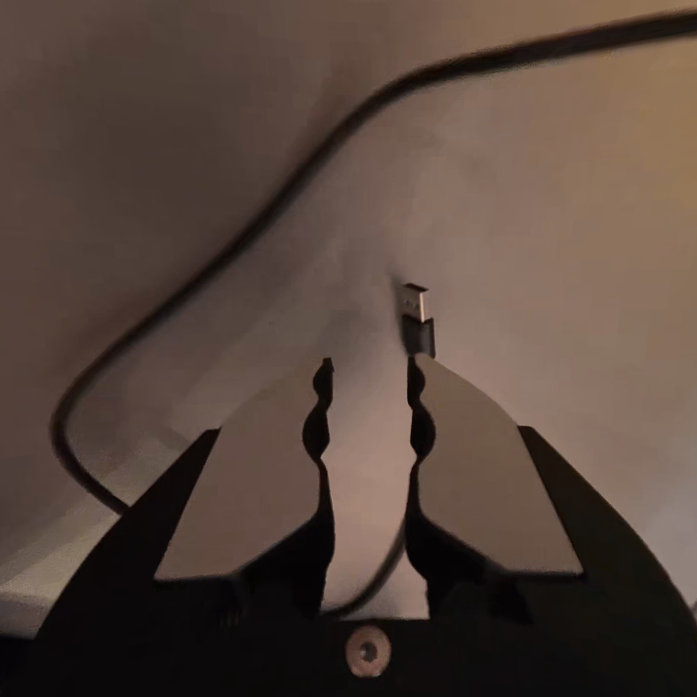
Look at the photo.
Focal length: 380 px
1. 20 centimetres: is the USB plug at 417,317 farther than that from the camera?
No
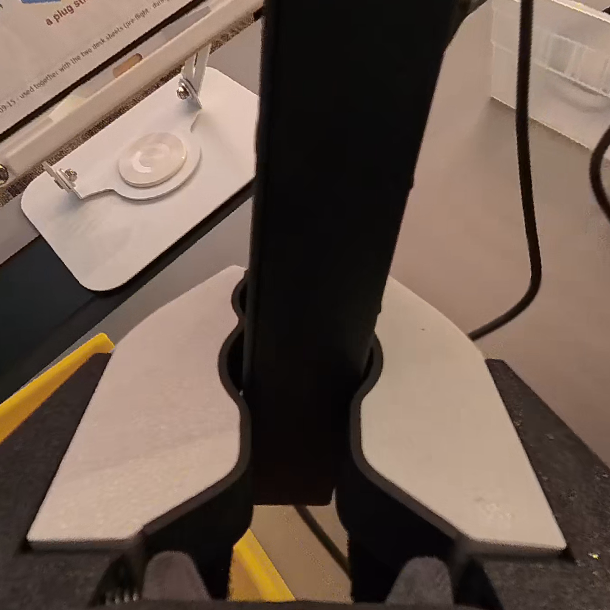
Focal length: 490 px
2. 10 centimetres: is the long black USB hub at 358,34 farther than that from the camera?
No
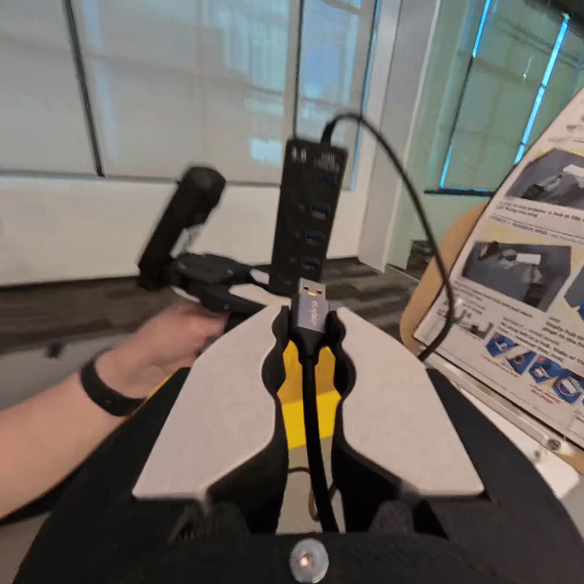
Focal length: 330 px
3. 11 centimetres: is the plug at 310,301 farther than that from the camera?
Yes
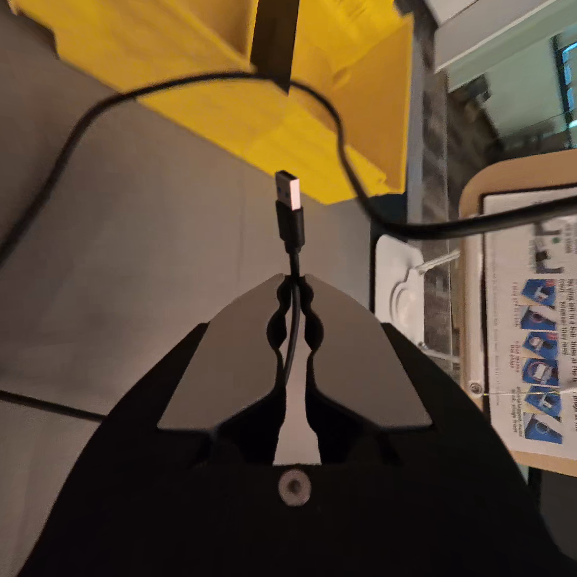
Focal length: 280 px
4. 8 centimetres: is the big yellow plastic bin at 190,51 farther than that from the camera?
Yes
